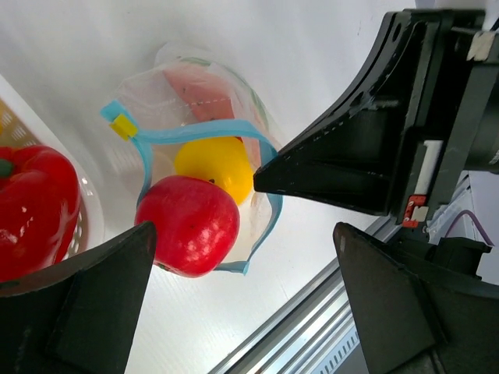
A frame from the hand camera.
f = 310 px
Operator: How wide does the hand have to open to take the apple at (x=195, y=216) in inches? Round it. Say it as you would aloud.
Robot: three inches
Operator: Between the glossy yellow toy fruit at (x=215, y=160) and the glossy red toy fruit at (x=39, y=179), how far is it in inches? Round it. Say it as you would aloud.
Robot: five inches
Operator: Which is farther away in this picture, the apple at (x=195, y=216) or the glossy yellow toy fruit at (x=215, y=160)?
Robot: the glossy yellow toy fruit
